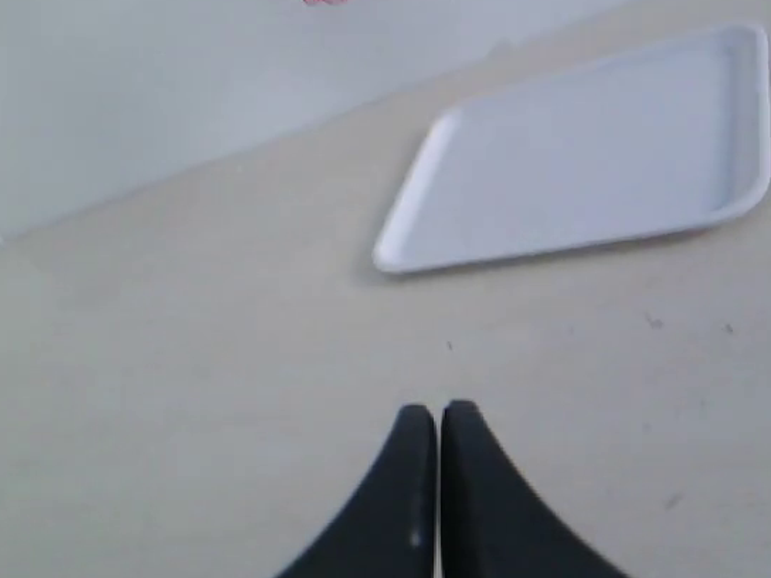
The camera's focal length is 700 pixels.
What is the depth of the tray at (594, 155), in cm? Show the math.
Actual size ≈ 26.4 cm
Edge pixels: (400, 189), (770, 115)
Size in pixels = √((770 − 400)² + (189 − 115)²) = 377 px
Depth = focal length × actual size / size in pixels = 700 × 26.4 / 377 = 49.0 cm
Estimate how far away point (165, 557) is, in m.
0.404
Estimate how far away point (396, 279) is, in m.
0.489
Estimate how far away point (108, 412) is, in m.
0.546
